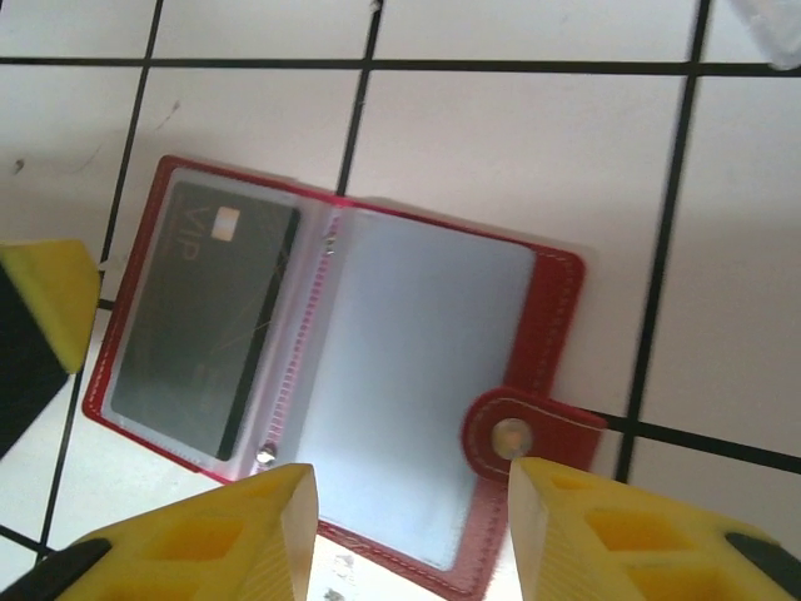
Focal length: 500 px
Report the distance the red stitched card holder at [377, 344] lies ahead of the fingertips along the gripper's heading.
roughly 6.3 cm
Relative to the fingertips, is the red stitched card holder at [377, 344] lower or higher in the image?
higher
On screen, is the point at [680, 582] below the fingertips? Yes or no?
yes
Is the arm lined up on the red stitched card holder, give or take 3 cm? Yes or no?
yes
